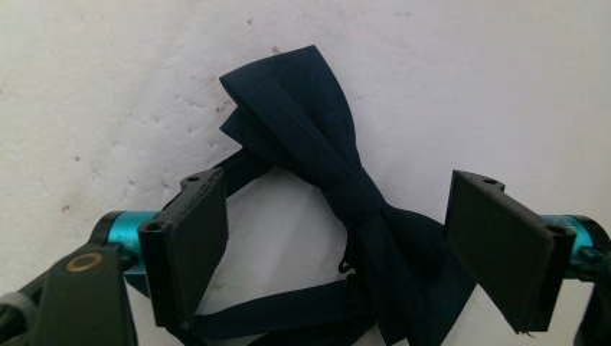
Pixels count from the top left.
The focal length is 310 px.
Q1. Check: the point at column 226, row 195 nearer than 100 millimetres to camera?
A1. No.

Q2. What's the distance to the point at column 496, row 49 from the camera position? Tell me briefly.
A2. Around 140 millimetres.

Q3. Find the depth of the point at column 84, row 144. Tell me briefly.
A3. That's 131 millimetres.

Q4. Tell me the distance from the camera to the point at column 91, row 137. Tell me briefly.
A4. The point at column 91, row 137 sits about 131 millimetres away.

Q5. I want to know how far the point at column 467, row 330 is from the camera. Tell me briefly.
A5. Maybe 127 millimetres.

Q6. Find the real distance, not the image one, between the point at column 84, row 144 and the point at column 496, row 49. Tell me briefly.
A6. It comes to 185 millimetres.

